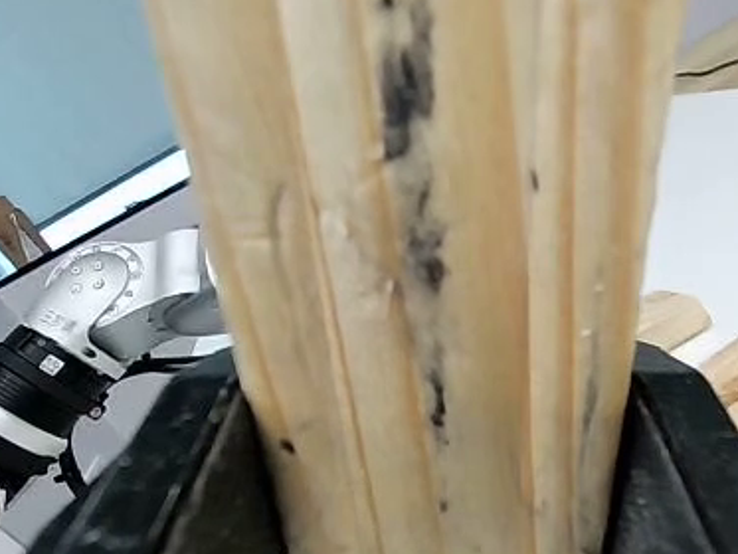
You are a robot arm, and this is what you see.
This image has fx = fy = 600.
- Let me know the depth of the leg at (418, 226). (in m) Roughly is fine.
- 0.06 metres
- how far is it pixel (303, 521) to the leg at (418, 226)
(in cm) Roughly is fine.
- 4 centimetres
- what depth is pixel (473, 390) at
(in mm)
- 60 millimetres
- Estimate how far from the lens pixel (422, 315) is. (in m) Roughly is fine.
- 0.06 metres
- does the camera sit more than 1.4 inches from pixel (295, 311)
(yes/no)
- yes
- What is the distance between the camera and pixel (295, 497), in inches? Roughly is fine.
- 3 inches
